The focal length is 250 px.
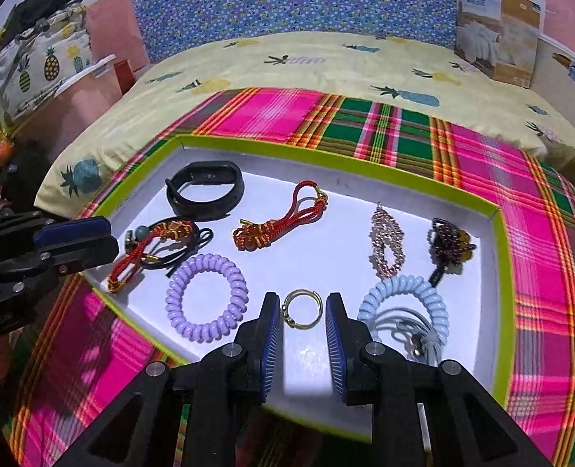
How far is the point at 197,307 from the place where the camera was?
139 mm

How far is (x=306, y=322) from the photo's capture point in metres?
0.13

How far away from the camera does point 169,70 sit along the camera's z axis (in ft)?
2.71

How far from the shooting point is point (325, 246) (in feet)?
0.52

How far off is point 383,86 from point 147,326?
65.8cm

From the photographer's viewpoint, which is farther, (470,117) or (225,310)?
(470,117)

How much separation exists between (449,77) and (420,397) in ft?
3.16

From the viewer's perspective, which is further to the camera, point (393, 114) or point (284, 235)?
point (393, 114)

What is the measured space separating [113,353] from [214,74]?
811mm

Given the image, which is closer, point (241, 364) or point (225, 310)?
point (241, 364)

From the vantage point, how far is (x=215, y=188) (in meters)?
0.20

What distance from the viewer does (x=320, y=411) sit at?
0.10 m

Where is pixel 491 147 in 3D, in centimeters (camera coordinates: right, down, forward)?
(24.6, -10.6, 22.1)

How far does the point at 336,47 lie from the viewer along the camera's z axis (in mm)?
831

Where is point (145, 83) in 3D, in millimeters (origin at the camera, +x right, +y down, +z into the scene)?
(-573, -593, 763)

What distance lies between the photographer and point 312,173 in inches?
7.27

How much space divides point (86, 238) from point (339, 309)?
0.466ft

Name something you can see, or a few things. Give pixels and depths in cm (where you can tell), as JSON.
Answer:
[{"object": "dark bead clip", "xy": [449, 243], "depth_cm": 12.9}, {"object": "green-rimmed white tray", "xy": [505, 291], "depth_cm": 9.8}, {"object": "black cord bracelet", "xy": [185, 253]}, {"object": "red knotted cord bracelet", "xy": [138, 258]}, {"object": "blue coil tie", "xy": [406, 303]}, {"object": "purple coil tie", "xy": [207, 293]}]
